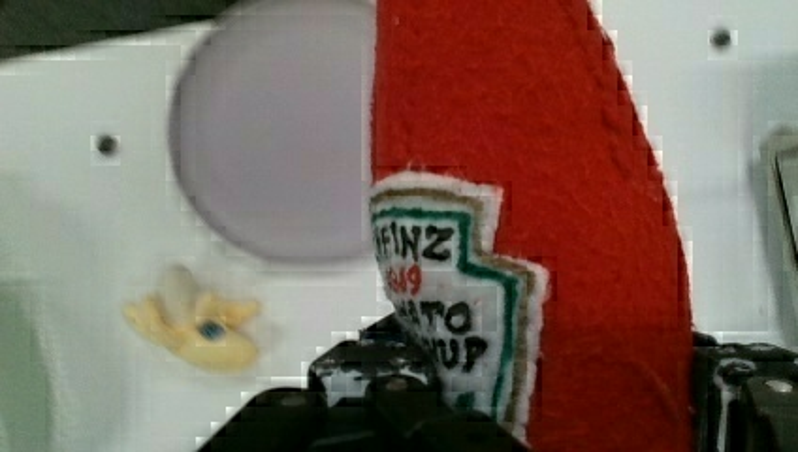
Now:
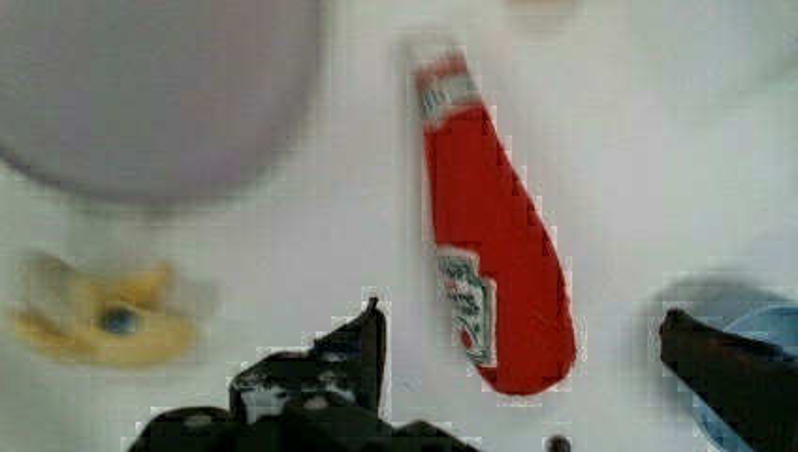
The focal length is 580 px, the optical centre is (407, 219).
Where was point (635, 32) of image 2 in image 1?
out of view
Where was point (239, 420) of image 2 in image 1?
on the gripper
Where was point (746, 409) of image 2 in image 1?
on the gripper
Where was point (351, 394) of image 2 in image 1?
on the gripper
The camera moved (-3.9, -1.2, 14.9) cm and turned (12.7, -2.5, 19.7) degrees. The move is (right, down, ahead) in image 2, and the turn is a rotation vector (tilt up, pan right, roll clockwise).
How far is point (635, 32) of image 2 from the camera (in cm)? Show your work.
Same point in image 1: out of view, so can't triangulate
Depth by eye ≈ 34.7 cm
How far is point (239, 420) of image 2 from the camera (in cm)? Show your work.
Same point in image 1: it moves with the camera, so can't triangulate
Depth by eye ≈ 9.7 cm
